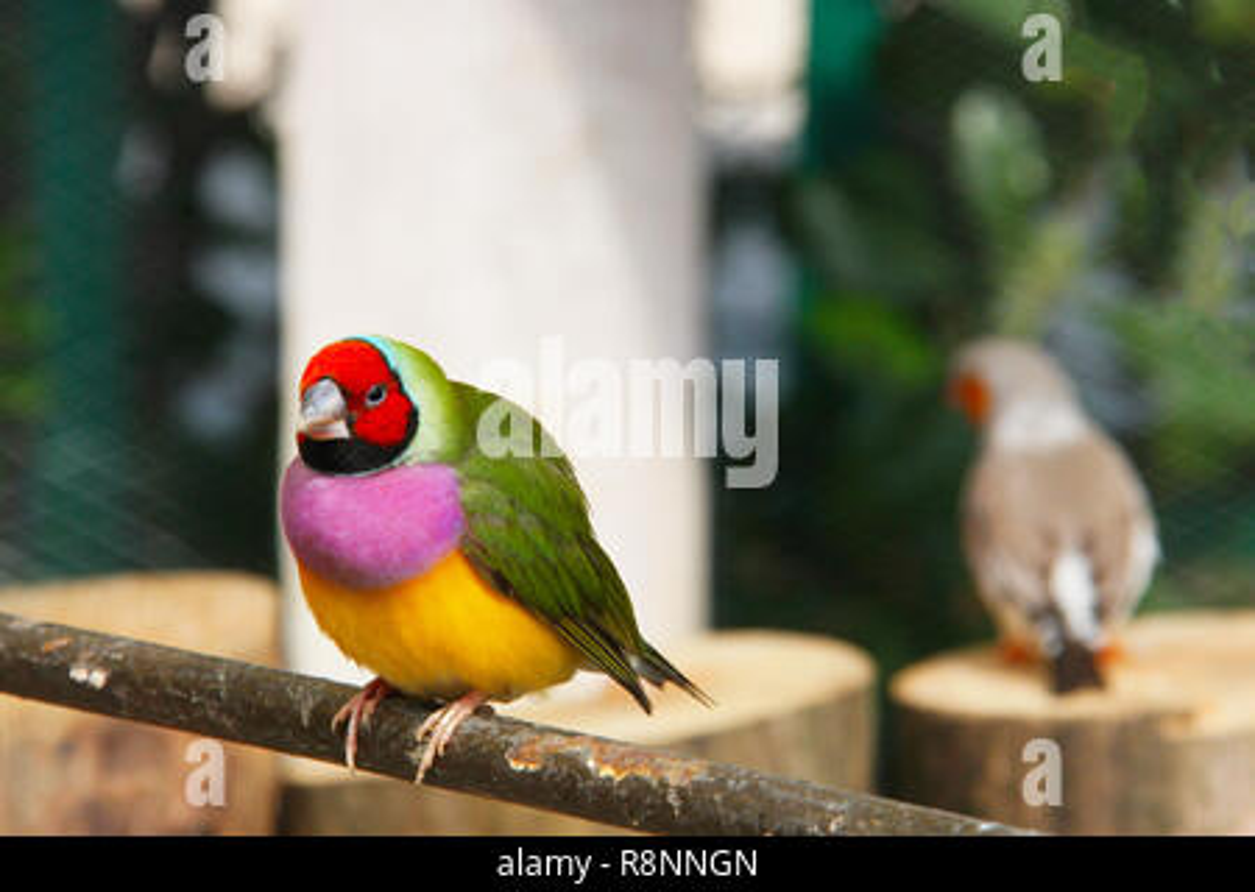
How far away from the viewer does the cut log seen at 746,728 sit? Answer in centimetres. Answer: 107.7 cm.
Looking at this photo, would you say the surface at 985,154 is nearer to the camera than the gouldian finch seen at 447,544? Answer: No.
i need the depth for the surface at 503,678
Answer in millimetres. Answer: 631 mm.
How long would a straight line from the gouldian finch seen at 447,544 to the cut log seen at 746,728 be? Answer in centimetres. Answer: 48.4 cm.
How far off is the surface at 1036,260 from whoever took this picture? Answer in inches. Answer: 57.5 in.
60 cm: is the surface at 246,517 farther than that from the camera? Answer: Yes.
